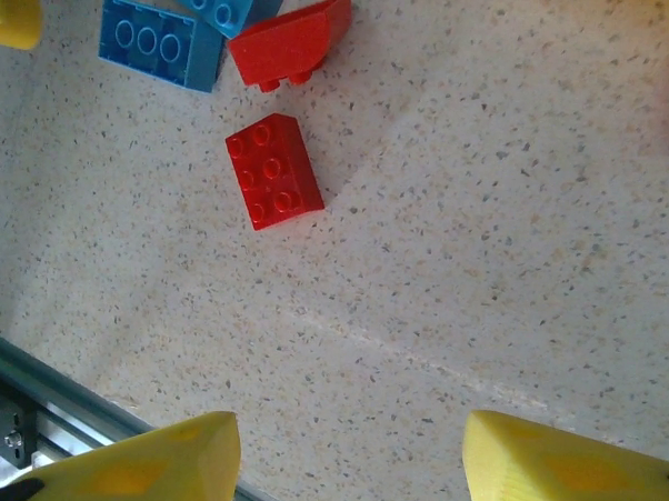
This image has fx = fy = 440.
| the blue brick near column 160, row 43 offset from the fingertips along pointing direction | 0.173 m |
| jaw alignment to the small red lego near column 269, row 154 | 0.037 m left; 0.031 m up |
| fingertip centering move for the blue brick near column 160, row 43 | 0.093 m left; 0.079 m up |
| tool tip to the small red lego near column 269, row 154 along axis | 0.138 m |
